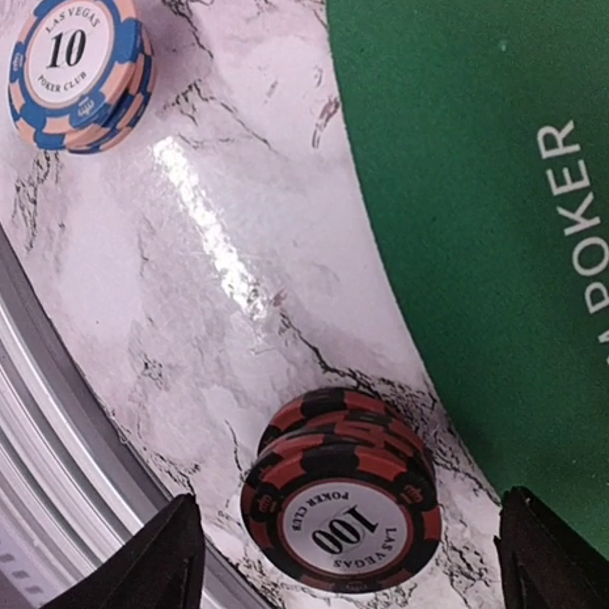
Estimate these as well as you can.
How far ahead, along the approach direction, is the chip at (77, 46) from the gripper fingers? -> around 0.035 m
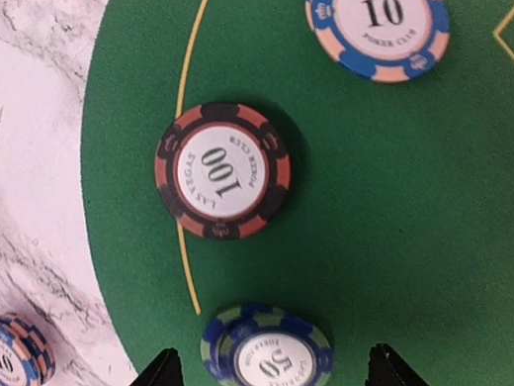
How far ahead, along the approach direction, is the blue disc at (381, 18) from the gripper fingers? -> around 0.032 m
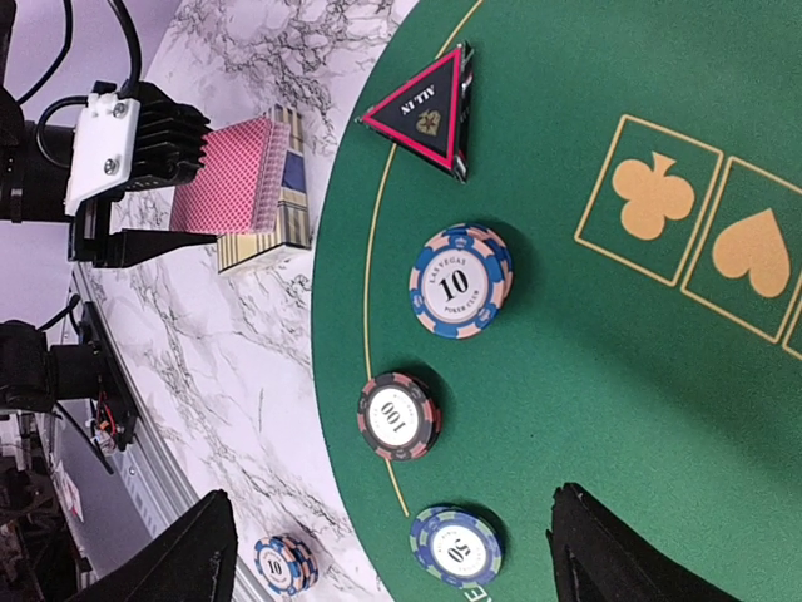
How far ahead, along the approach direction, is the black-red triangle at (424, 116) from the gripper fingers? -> around 0.138 m
